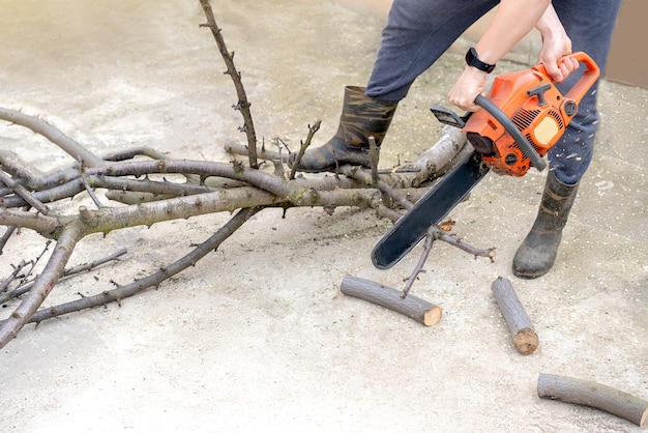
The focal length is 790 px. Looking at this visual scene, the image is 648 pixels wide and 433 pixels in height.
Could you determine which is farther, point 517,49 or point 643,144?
point 517,49

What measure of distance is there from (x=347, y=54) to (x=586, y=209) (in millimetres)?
1872

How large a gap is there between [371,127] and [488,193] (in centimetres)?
65

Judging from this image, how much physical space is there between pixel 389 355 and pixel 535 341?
416 mm

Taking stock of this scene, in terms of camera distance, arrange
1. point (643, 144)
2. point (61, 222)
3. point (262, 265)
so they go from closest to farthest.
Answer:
point (61, 222) → point (262, 265) → point (643, 144)

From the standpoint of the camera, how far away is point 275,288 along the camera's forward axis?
2.56m

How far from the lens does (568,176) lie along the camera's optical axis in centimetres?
250

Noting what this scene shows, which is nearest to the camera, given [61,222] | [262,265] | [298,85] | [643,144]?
[61,222]

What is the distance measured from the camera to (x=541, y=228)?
2.63 meters

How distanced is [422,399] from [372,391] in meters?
0.14

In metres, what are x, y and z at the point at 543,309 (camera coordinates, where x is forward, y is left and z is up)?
(2.46, -0.69, -0.29)

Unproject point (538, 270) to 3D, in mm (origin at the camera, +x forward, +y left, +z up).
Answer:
(2584, -704, -178)

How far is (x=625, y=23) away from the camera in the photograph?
12.7 feet

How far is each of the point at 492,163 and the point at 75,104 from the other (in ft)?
8.06

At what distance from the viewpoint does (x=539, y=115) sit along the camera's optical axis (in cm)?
203

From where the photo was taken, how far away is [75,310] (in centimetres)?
240

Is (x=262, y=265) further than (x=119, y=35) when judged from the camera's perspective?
No

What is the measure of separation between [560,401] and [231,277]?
1114mm

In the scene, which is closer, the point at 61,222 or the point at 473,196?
the point at 61,222

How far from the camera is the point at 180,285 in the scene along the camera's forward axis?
2588 mm

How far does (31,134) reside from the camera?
3574 millimetres

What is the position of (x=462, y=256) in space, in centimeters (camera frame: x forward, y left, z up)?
(270, -47, -14)

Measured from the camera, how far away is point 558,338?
7.65 ft
